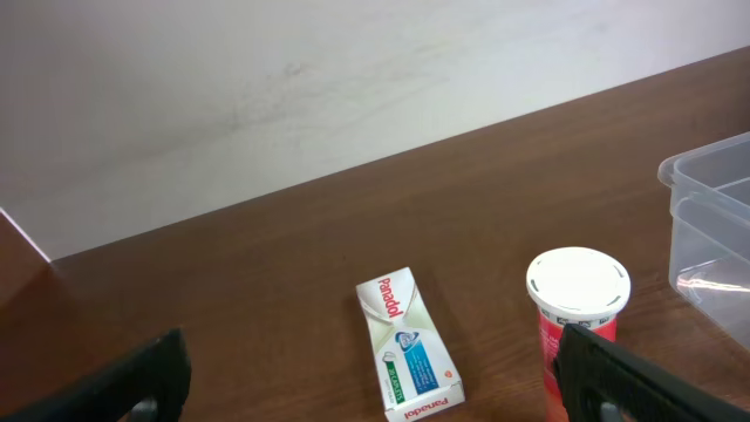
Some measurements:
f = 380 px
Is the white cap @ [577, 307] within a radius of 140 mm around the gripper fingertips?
yes

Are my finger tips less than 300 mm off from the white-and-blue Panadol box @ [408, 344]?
yes

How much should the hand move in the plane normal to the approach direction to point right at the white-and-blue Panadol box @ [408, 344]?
right 23 mm, then down 130 mm

